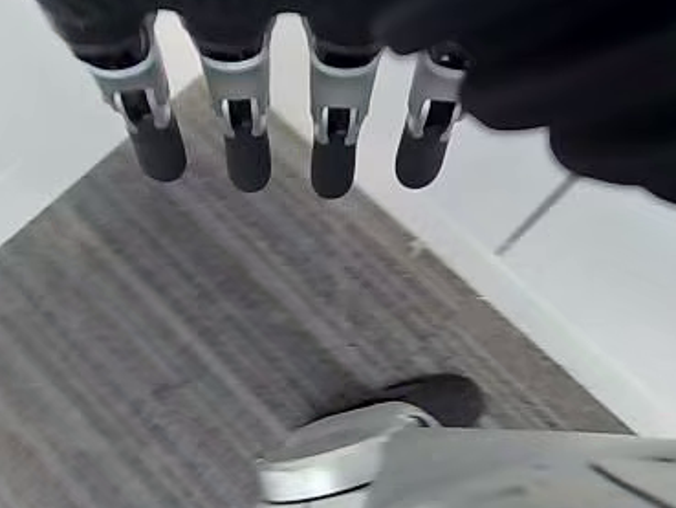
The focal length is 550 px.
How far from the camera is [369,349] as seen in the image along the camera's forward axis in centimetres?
61.7

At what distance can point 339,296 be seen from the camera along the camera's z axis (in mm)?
633

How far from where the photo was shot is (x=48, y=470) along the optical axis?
588 mm

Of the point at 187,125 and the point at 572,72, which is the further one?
the point at 187,125

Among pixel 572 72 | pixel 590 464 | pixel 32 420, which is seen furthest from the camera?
pixel 32 420

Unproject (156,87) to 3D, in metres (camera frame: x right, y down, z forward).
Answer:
(-0.044, -0.041, 0.134)

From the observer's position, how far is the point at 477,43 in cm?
7.6

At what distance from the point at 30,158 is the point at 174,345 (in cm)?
24.3

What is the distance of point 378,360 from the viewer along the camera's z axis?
2.016 ft

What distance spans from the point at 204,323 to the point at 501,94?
57.5 cm

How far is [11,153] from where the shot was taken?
0.524m

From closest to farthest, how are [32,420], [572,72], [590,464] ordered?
1. [572,72]
2. [590,464]
3. [32,420]

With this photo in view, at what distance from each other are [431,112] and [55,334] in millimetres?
583

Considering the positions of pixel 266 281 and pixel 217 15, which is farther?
pixel 266 281

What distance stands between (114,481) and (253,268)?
0.271 meters

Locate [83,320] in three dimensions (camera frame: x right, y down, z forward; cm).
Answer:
(-28.5, 7.4, 61.9)

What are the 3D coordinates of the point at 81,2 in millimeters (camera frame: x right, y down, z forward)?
(-40, -39, 86)

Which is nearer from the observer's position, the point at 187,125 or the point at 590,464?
the point at 590,464

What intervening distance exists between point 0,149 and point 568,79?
21.76 inches

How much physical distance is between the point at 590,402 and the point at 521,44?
612 mm

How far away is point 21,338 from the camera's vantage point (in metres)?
0.612

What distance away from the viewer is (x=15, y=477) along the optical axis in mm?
585

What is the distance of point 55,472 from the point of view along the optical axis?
0.588 metres
